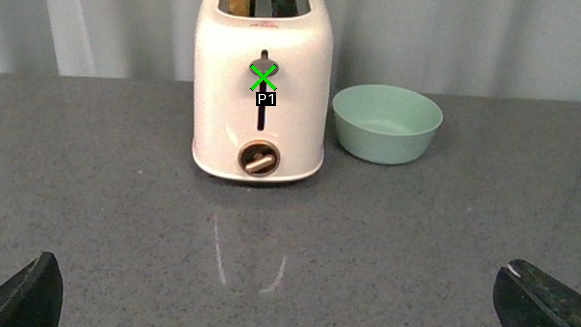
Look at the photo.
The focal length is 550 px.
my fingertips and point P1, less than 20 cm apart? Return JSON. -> {"value": false}
